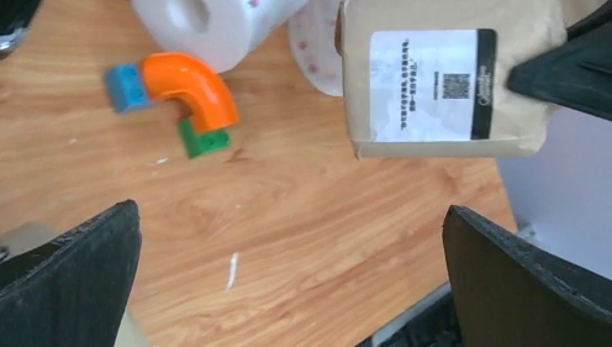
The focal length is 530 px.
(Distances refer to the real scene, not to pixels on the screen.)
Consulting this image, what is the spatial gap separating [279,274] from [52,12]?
277 millimetres

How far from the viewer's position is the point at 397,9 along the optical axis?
29.7cm

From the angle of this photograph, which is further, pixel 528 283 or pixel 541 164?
pixel 541 164

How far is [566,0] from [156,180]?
0.453 meters

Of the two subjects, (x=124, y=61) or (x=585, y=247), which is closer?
(x=124, y=61)

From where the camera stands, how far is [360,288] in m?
0.546

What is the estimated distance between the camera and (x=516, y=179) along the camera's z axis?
879 mm

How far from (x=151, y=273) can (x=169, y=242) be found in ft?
0.090

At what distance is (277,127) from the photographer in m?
0.510

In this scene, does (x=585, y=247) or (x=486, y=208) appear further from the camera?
(x=585, y=247)

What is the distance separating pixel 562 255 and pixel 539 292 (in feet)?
2.828

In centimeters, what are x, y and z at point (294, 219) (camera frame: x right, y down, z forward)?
(-1.1, 4.2, 50.1)

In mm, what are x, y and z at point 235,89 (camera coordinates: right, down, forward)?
(-65, -77, 482)

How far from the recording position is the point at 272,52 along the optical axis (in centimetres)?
52.7

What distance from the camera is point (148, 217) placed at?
395 mm

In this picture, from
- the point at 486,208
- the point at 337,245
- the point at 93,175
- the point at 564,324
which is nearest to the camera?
the point at 564,324

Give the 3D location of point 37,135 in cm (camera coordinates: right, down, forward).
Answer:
(-17.9, -2.5, 34.9)

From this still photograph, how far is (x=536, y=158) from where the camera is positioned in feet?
2.786

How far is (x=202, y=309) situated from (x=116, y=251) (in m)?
0.297

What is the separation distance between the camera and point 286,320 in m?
0.468

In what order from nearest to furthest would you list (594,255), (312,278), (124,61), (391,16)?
1. (391,16)
2. (124,61)
3. (312,278)
4. (594,255)

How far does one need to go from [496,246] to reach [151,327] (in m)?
0.318

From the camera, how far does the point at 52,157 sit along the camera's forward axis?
1.156 ft
